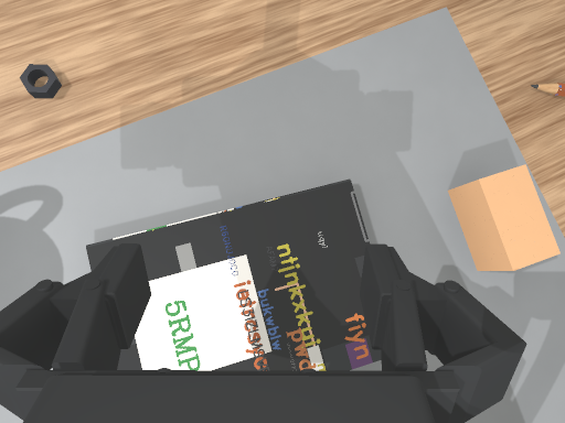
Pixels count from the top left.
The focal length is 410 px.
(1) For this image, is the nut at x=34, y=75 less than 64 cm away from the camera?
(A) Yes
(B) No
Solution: (A)
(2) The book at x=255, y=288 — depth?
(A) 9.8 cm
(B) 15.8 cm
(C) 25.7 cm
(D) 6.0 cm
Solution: (C)
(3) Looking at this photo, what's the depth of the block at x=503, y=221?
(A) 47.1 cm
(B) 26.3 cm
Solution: (B)
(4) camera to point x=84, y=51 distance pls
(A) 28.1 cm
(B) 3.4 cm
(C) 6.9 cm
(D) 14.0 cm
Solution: (A)
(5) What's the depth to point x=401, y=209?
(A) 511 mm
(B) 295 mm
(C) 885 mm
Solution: (B)
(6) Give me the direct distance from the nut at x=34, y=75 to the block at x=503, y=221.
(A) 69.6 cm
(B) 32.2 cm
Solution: (B)
